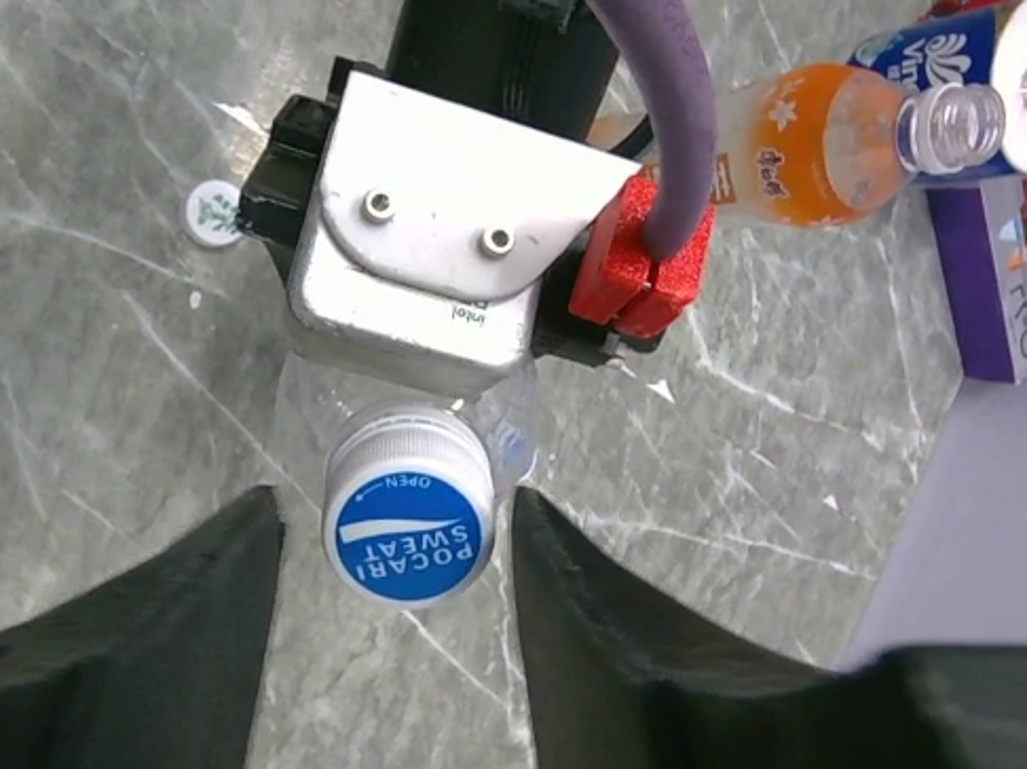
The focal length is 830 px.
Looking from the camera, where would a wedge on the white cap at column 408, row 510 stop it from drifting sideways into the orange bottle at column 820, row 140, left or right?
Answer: Right.
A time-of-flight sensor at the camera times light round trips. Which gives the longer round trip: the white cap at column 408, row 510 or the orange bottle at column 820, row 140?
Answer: The orange bottle.
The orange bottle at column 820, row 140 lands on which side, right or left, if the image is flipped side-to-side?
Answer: Left.
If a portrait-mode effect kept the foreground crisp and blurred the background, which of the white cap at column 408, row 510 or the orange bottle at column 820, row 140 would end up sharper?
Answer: The white cap.
